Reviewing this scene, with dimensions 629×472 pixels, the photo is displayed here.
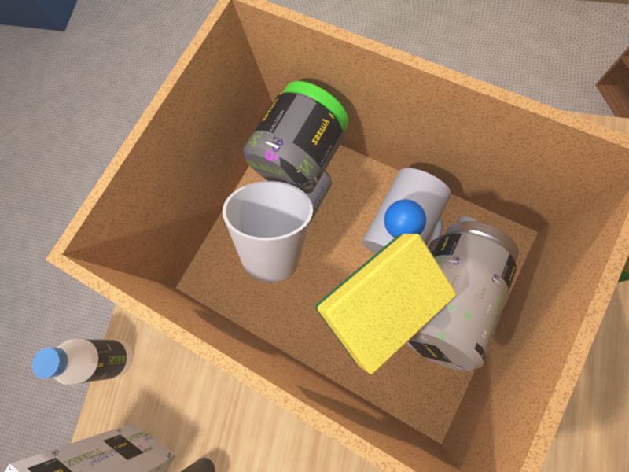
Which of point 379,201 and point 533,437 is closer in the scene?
point 533,437

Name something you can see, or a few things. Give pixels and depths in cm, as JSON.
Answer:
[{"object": "cup", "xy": [268, 219], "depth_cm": 46.8}, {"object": "sponge", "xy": [386, 301], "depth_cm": 32.4}, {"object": "jar", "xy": [297, 136], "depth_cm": 41.7}]

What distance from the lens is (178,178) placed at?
17.79 inches

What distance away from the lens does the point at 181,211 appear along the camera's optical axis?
0.49 meters

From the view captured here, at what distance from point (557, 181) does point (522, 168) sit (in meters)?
0.03

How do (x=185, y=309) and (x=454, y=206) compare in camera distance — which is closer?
(x=185, y=309)

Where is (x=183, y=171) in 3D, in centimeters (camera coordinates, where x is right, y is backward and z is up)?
(-14.2, -45.5, 7.0)

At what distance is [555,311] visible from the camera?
34.5cm

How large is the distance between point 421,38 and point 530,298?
1.29m

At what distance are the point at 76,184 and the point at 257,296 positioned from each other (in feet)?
4.08

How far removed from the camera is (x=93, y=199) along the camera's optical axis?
36.1 cm

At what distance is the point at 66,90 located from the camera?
159.4 cm

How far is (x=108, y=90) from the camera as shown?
1570 mm

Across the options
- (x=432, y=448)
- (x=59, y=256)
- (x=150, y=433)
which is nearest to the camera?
(x=59, y=256)

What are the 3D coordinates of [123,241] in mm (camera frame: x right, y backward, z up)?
(-190, -416, -5)

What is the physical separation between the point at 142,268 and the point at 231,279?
0.394 feet

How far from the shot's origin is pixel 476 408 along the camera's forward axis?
0.42 meters

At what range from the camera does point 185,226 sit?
50.9cm
